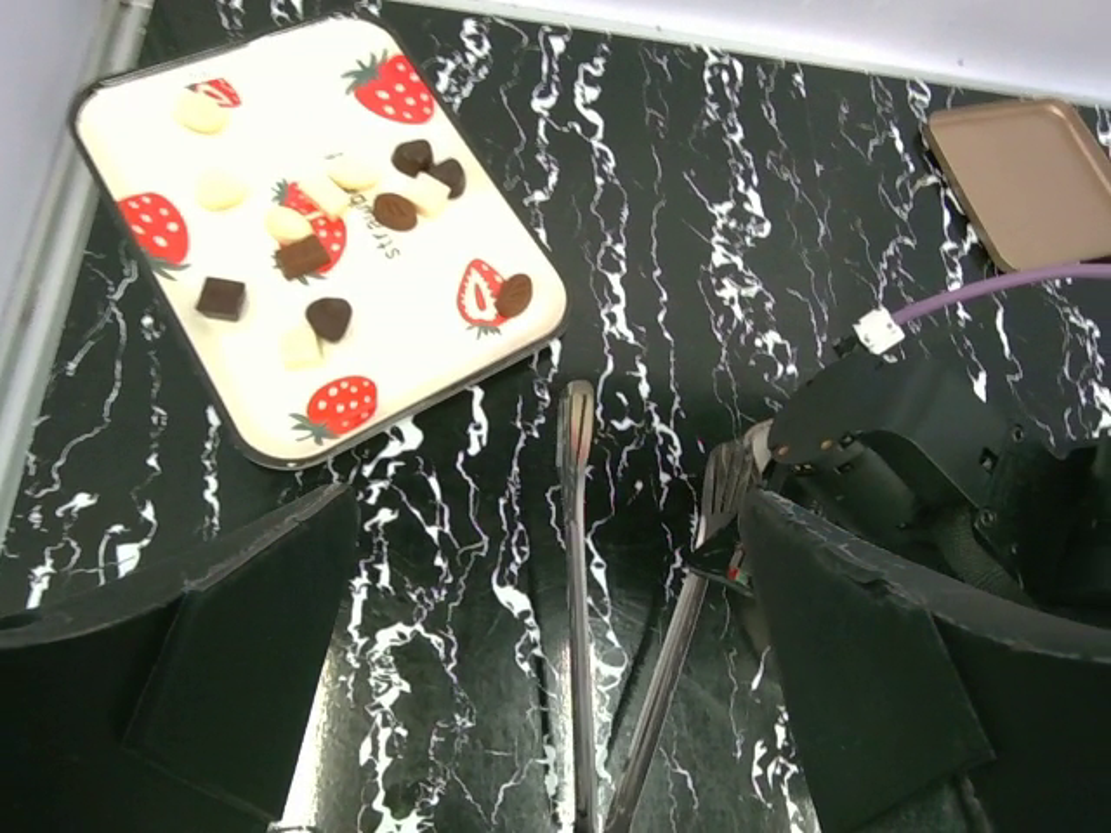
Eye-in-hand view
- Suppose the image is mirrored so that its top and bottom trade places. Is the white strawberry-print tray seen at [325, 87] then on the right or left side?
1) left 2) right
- 1)
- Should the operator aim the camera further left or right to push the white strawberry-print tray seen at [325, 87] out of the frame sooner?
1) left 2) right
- 2)
